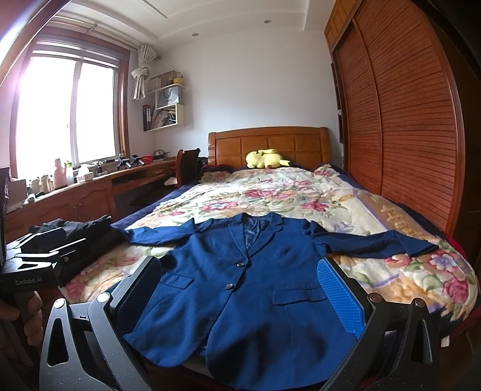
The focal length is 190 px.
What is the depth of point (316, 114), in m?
1.70
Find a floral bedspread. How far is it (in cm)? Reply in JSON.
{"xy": [344, 202], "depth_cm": 75.3}
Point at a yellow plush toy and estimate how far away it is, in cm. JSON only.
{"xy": [263, 158], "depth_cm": 175.9}
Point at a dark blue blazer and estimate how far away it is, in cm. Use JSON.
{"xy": [237, 288], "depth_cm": 35.0}
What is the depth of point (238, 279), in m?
0.38
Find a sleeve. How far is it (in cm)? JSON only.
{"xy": [144, 235], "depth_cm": 63.8}
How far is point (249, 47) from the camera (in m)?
1.59
